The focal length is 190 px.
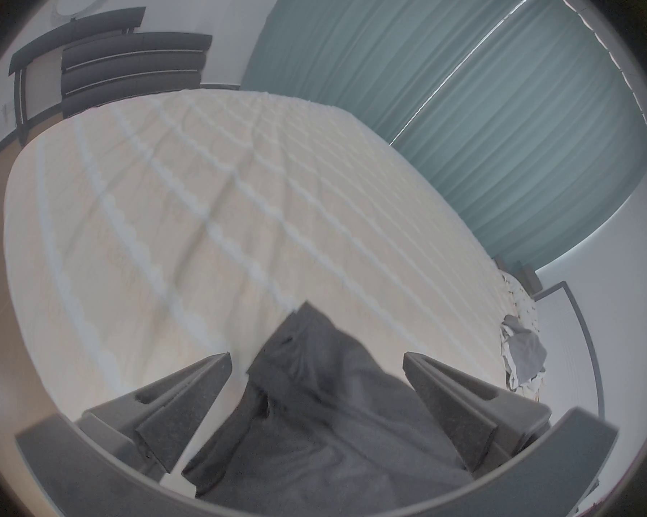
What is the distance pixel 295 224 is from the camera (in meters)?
0.239

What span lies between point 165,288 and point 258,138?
0.313m

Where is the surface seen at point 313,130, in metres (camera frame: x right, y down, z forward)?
(-0.025, -0.366, 0.477)

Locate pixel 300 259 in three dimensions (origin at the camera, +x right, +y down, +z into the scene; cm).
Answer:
(-2.7, 0.1, 21.5)

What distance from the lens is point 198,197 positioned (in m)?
0.182

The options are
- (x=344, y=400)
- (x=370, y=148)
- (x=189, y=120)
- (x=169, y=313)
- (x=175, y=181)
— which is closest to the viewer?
(x=169, y=313)

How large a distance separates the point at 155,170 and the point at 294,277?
218mm

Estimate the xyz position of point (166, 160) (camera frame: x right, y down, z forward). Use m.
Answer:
(-0.204, -0.131, 0.181)

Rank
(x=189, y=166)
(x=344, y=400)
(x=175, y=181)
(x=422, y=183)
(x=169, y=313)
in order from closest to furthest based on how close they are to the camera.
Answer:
(x=169, y=313), (x=344, y=400), (x=175, y=181), (x=189, y=166), (x=422, y=183)

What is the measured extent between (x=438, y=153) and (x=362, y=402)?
1588 mm

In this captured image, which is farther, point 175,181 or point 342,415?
point 175,181

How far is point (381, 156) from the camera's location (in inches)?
26.97

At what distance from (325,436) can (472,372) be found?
1.204ft

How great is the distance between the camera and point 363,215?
34.3cm

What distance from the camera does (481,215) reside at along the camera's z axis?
1220 mm

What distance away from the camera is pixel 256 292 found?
0.167 metres

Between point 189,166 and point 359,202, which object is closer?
point 189,166

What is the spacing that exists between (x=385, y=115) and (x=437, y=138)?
0.413 m

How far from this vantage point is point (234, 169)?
0.762ft

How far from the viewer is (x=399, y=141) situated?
1.243 m

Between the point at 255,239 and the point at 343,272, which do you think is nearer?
the point at 255,239

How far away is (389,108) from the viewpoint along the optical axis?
3.693 ft

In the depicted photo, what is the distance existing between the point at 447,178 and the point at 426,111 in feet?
1.685
